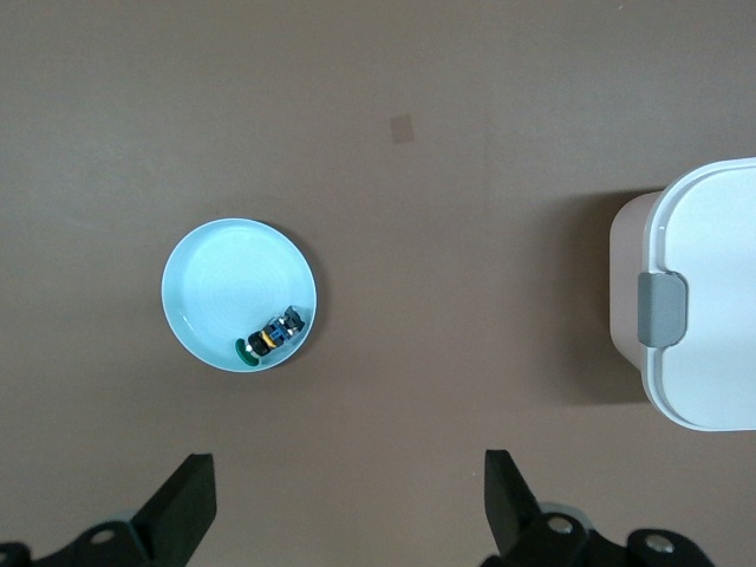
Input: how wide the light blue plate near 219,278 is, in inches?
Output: 7.3 inches
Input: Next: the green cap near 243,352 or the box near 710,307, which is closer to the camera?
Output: the box
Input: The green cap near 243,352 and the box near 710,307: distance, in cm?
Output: 46.7 centimeters
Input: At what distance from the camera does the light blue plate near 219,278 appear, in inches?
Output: 21.7 inches
